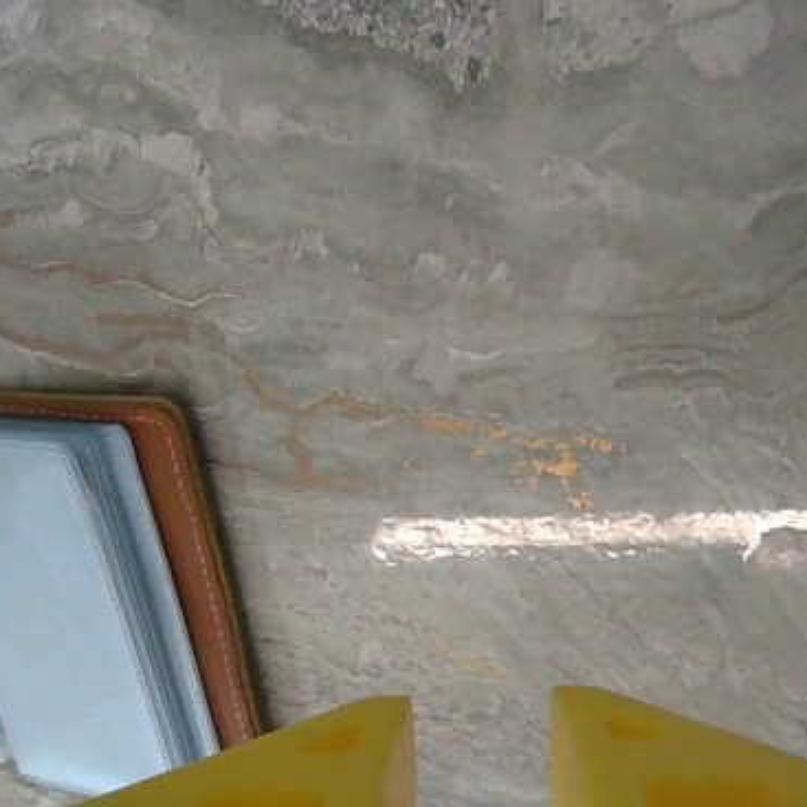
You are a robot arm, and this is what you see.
- What's the sideways correction so the jaws line up with the leather located at [155, 425]?
- Left by 6.2 centimetres
- What's the forward offset of the leather located at [155, 425] from the fingertips along the tool axis?
- Approximately 7.9 centimetres
